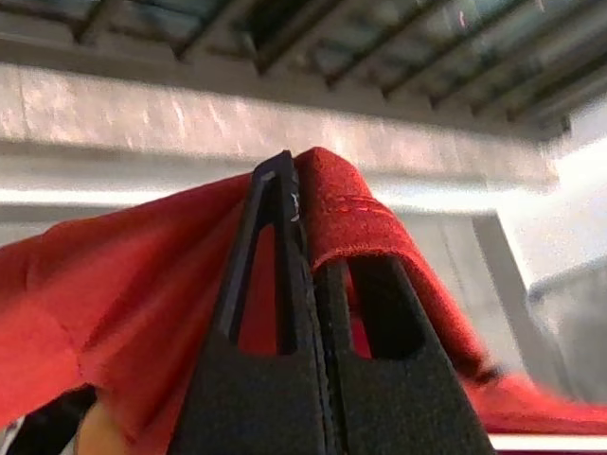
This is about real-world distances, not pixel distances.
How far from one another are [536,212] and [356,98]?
2.941 ft

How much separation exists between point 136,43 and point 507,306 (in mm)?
1422

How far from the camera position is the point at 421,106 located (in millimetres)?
1154

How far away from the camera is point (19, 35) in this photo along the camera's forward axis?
0.620 metres

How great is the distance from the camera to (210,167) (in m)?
0.869

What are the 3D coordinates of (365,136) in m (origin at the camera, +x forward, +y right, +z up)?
(1.086, 0.106, 0.159)

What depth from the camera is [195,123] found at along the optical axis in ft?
2.709

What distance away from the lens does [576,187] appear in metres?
1.629

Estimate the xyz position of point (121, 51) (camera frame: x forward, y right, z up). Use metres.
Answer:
(0.703, -0.215, 0.208)

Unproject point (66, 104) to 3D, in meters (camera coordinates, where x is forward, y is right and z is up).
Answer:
(0.700, -0.280, 0.145)

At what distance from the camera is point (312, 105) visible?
0.975 metres

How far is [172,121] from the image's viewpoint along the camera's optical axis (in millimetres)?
800

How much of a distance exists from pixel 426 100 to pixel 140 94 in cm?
58.9

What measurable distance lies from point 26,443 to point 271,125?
0.571 metres

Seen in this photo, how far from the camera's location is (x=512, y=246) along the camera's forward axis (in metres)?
1.792

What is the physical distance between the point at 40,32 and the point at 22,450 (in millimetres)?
425

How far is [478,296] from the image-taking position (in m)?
1.784
